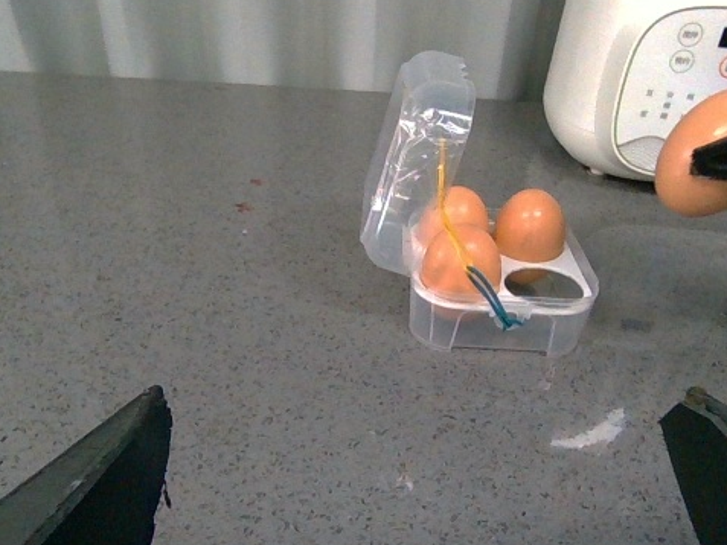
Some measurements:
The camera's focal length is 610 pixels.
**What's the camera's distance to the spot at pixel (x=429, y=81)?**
about 27.1 centimeters

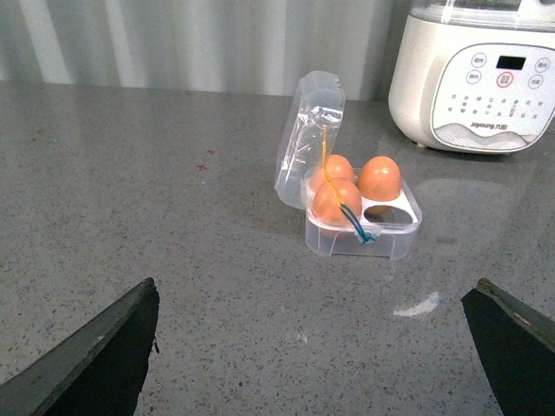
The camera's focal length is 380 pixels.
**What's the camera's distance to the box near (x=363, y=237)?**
about 30.5 centimeters

